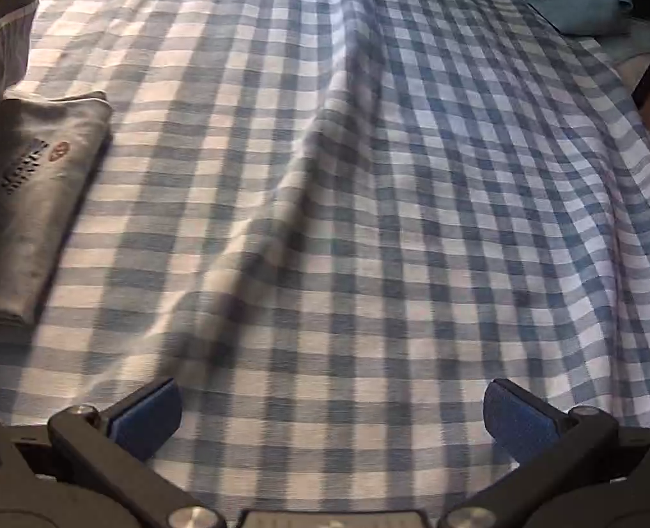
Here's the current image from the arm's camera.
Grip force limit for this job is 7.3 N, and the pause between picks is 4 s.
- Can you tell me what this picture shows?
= An open gripper with blue pads faces a rumpled blue and white checked cloth, with a folded grey fabric item lying at the left edge.
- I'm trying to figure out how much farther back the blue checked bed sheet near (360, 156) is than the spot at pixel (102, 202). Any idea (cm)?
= 5.9
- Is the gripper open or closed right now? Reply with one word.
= Open
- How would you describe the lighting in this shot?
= The lighting is uneven and fairly dim, with soft shadows along the folds of the fabric.
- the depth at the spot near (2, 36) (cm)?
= 18.4
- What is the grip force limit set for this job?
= 7.3 N
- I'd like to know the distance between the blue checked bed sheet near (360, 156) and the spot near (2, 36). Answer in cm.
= 24.4
